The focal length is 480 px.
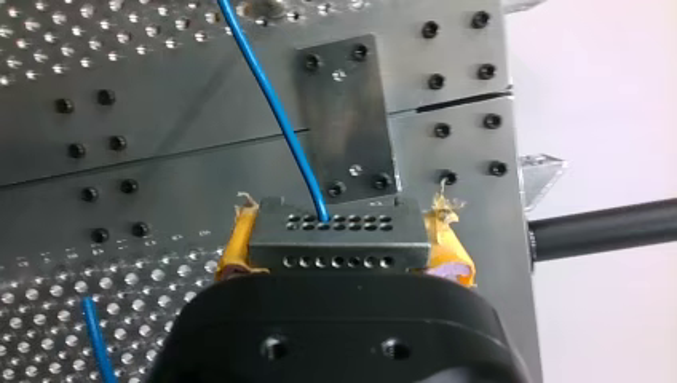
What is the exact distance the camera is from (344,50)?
293mm

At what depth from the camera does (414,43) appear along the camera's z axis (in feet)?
0.963

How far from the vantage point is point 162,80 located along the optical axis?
314 mm

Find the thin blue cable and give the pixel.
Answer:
(275,112)

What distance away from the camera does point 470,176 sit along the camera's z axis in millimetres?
306

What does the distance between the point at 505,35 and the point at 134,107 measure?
0.788ft

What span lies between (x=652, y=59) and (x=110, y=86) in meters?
0.351

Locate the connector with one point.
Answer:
(336, 235)

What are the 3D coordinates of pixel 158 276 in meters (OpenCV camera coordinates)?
(-0.128, 0.057, 0.344)

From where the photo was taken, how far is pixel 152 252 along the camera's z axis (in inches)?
13.36

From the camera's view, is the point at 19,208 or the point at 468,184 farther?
the point at 19,208

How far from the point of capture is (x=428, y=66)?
29.5 centimetres

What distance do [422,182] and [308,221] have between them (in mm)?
197

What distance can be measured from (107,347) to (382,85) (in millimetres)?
277

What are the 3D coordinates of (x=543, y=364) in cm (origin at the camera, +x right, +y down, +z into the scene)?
(15.5, 12.6, 36.1)

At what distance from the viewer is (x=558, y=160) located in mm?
316

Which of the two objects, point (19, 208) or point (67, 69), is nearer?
point (67, 69)

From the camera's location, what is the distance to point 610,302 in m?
0.348

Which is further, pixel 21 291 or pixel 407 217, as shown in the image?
pixel 21 291
